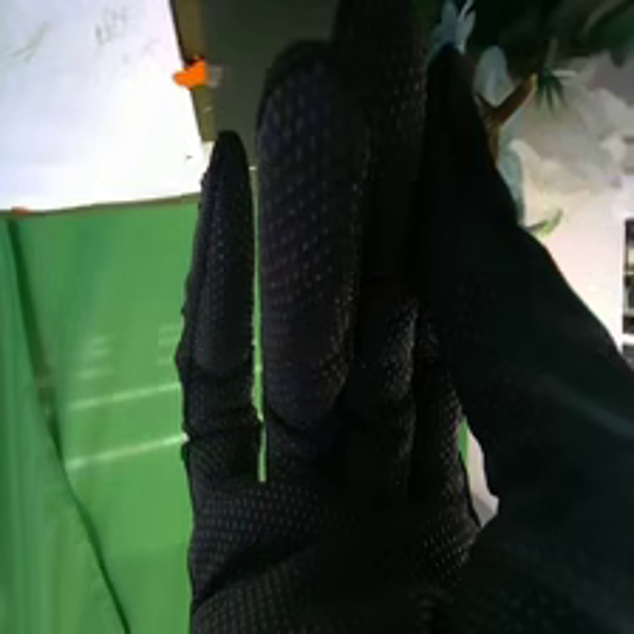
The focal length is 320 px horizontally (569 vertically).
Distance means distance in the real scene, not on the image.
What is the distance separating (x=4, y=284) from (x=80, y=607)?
2.191 ft

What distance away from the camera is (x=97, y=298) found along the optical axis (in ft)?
3.56

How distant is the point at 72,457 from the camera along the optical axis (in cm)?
109.1

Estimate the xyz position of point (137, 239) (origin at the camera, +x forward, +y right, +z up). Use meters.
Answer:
(1.106, -0.636, 0.149)

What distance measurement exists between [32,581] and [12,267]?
1.966 feet

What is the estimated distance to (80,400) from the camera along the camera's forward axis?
42.88 inches

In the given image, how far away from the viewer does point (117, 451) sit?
1132mm

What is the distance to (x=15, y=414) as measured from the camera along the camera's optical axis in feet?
3.41

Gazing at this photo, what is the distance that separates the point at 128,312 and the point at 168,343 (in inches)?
5.60

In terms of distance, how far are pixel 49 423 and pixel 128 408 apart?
237 millimetres

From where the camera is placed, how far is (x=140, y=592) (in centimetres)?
118.9

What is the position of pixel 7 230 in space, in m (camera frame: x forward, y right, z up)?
(1.007, -0.992, 0.151)

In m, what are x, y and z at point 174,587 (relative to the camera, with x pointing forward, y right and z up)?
(1.228, -0.565, -0.592)

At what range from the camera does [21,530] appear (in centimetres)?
106.6

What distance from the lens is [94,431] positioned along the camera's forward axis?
1106 millimetres

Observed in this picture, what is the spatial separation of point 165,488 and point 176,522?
0.09 metres

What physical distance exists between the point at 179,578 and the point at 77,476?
0.42 meters

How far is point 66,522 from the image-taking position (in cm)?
109.7
